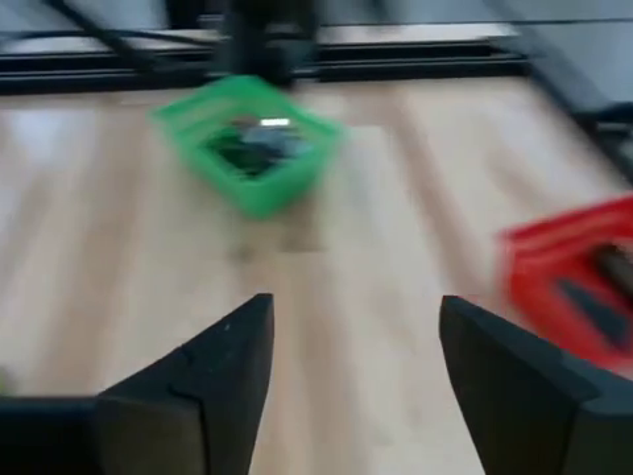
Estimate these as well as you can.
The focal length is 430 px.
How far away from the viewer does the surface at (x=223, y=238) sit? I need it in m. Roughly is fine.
0.38
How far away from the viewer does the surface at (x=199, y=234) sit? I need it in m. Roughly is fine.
0.38
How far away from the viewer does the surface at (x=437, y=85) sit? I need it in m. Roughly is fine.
0.58
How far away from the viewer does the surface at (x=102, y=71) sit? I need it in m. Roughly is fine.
0.54
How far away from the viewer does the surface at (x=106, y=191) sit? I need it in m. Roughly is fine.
0.41
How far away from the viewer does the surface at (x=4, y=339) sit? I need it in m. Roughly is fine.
0.30
